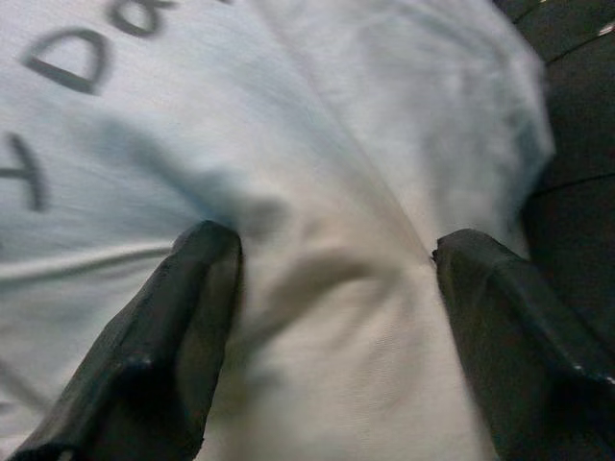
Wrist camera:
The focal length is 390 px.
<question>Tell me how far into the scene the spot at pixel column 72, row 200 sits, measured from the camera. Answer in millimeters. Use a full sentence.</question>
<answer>The distance from the camera to the spot at pixel column 72, row 200 is 92 millimeters.</answer>
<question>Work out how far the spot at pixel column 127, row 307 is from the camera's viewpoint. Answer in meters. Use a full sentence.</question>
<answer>From the viewpoint of this photo, the spot at pixel column 127, row 307 is 0.069 meters away.</answer>
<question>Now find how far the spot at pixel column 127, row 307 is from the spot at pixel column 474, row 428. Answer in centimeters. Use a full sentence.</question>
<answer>Measured point to point, the spot at pixel column 474, row 428 and the spot at pixel column 127, row 307 are 7.9 centimeters apart.</answer>
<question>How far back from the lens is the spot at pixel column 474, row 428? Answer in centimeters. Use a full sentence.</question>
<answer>The spot at pixel column 474, row 428 has a depth from the camera of 8.9 centimeters.</answer>
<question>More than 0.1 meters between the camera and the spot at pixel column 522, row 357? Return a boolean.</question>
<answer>False</answer>
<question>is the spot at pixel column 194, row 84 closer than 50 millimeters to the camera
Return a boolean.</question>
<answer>False</answer>
